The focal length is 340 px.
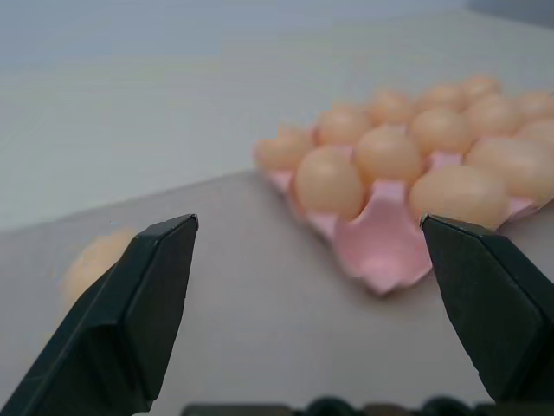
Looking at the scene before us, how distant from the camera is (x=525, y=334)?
0.200 ft

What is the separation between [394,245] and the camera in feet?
0.602

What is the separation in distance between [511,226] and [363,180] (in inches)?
4.00

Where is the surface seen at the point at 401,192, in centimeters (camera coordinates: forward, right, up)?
(18.8, 6.9, 0.9)

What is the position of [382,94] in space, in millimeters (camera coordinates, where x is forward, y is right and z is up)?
(262, 81, 89)

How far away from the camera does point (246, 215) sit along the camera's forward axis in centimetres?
22.7

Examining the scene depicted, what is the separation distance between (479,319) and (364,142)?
148 millimetres

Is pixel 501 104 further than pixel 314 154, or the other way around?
pixel 501 104

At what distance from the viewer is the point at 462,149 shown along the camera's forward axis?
212mm

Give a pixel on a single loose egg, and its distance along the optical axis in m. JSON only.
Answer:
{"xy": [94, 261], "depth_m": 0.155}

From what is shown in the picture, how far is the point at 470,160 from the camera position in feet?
0.658

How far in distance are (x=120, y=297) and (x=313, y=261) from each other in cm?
14.1

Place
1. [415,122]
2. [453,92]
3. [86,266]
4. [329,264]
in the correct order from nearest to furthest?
[86,266] < [329,264] < [415,122] < [453,92]

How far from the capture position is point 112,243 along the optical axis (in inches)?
6.30

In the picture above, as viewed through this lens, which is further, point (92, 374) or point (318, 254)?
point (318, 254)

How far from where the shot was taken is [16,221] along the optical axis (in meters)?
0.224

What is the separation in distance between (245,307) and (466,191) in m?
0.127

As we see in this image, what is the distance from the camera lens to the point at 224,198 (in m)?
0.240
